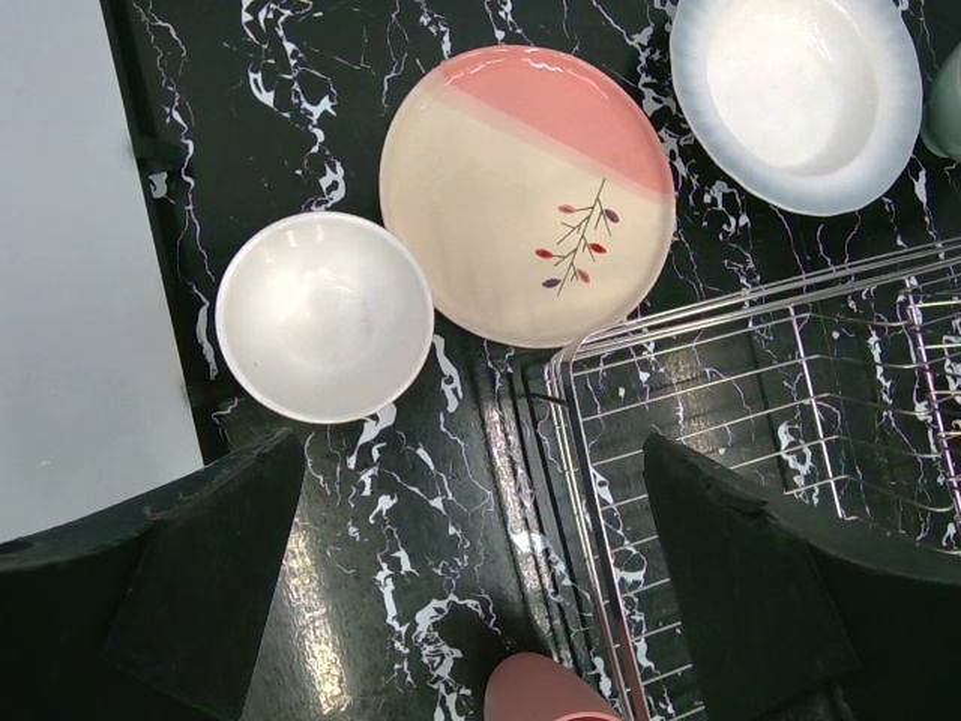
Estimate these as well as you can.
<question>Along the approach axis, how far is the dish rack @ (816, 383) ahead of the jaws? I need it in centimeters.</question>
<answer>20.3 cm</answer>
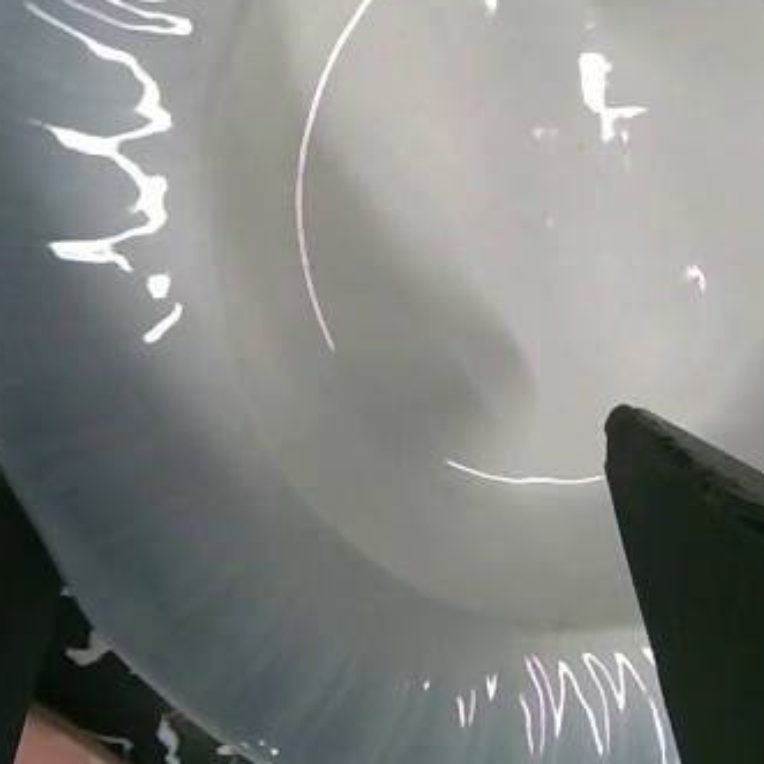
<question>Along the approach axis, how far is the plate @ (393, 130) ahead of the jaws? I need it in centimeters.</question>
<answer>3.8 cm</answer>
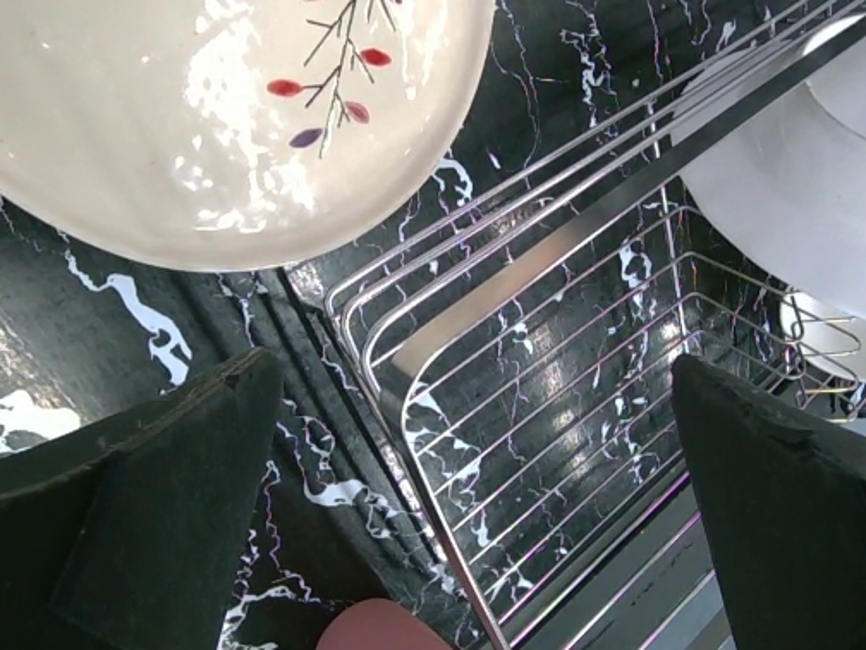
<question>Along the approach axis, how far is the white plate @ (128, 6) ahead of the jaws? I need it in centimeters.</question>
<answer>12.2 cm</answer>
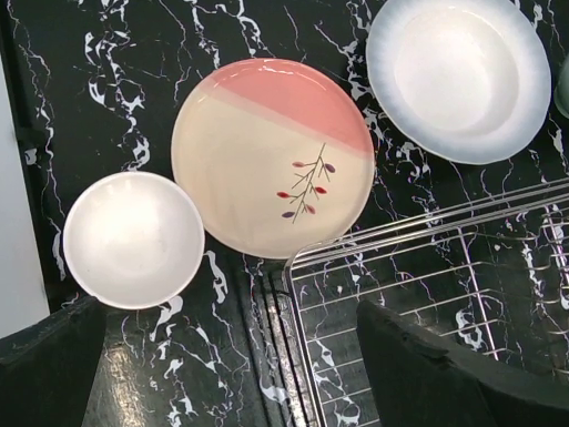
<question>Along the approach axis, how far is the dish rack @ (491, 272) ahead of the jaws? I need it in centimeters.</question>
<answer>20.4 cm</answer>
